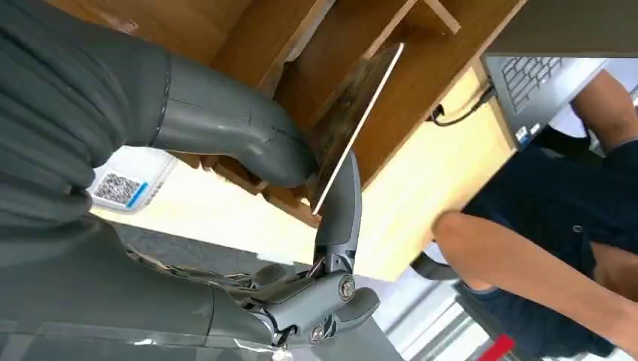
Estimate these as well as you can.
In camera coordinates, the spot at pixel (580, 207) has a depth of 58 cm.
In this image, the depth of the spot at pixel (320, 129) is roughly 14 cm.
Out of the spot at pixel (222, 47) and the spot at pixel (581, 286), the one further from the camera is the spot at pixel (581, 286).
